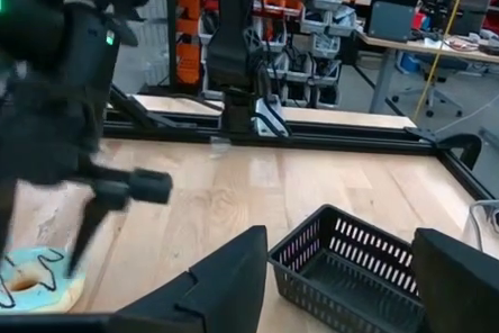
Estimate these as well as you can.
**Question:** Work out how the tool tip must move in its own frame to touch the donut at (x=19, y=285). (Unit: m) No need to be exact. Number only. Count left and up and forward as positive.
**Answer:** [0.24, -0.13, 0.15]

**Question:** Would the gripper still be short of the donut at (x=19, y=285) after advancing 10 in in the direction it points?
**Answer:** nope

